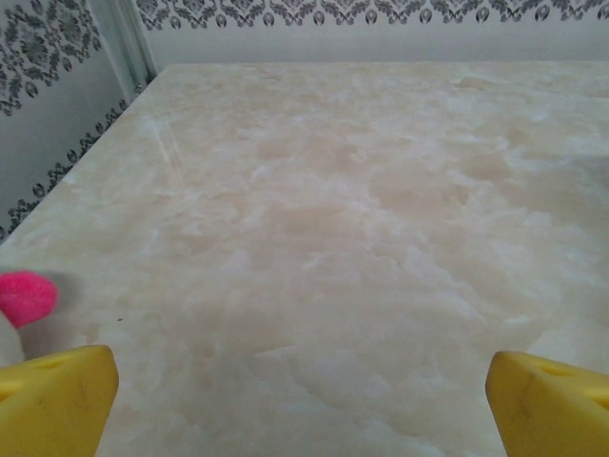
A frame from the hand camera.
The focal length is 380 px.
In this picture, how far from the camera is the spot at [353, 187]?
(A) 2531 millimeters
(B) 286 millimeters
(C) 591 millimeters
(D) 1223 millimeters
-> B
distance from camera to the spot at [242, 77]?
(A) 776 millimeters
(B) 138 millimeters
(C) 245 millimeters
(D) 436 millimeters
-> D
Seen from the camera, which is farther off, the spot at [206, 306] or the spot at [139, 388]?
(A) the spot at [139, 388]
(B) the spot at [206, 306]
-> B
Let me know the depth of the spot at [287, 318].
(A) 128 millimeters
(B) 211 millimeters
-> B
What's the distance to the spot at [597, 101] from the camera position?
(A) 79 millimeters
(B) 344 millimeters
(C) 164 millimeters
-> B
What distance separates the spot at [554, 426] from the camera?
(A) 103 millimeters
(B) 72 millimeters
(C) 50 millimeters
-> B
